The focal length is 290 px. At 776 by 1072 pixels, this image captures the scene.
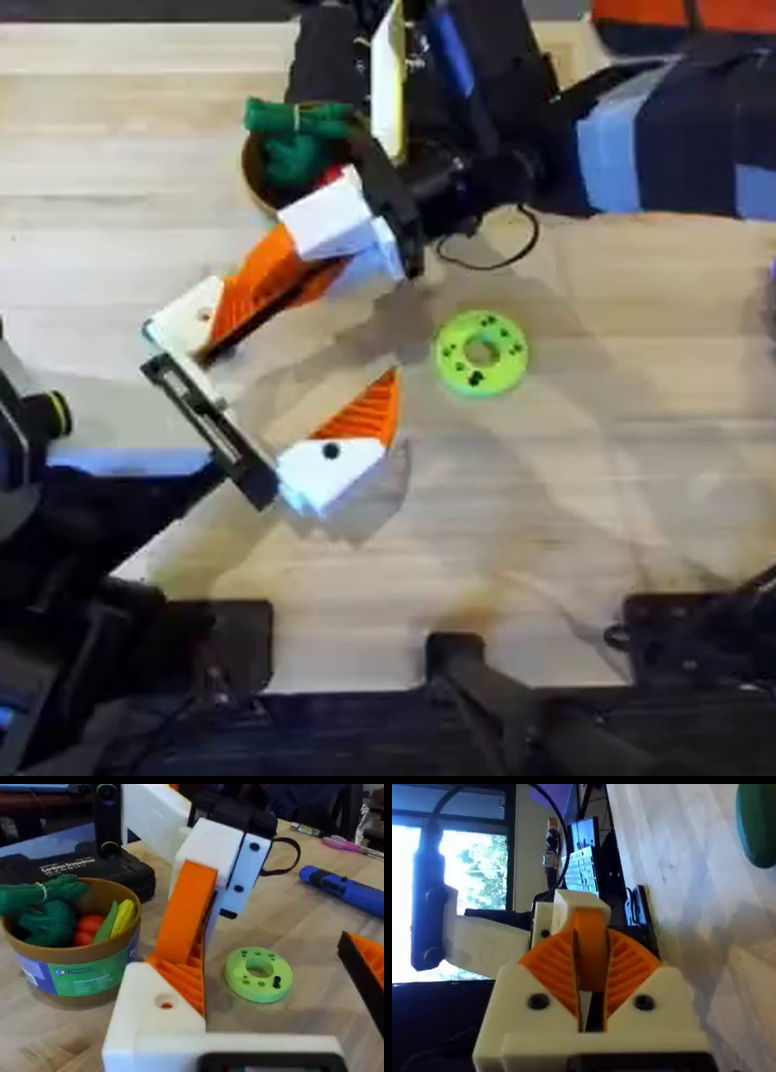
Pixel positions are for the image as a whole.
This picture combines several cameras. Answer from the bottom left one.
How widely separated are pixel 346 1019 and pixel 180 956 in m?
0.29

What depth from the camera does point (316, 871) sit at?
60.4cm

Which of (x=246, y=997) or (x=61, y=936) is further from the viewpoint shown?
(x=246, y=997)

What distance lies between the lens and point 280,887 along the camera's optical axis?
609mm

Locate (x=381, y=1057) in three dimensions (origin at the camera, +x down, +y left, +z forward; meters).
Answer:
(0.143, -0.209, 0.311)

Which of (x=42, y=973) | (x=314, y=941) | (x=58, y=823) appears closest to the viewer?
(x=42, y=973)

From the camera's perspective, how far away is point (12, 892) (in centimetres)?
29.2

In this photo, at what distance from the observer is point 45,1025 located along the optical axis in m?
0.31

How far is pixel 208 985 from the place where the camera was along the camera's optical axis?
1.237 feet

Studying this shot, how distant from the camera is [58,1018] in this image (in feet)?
1.06

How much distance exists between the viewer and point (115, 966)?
1.016ft

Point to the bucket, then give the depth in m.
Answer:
(71, 955), 0.273 m

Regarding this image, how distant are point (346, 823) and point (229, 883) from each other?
1.31m

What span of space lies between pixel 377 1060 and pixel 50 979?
355mm

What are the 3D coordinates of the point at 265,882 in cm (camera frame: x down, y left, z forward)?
(-9.9, -15.8, 62.3)

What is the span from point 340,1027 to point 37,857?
1449mm

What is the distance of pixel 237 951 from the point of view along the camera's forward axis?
0.40 meters

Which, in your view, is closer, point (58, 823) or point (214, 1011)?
point (214, 1011)
